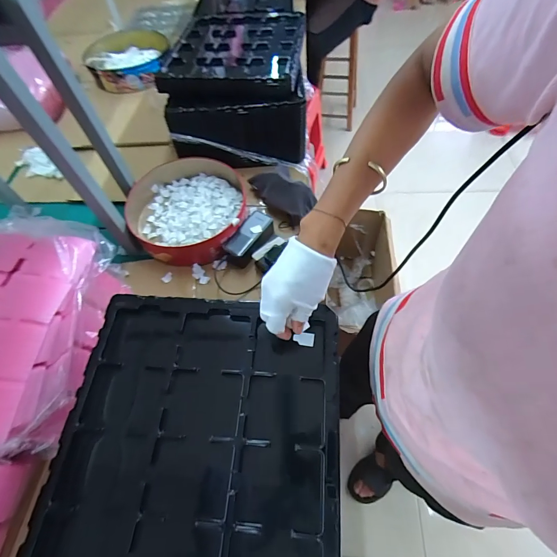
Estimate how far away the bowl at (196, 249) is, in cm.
79.7
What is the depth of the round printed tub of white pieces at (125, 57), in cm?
117.0
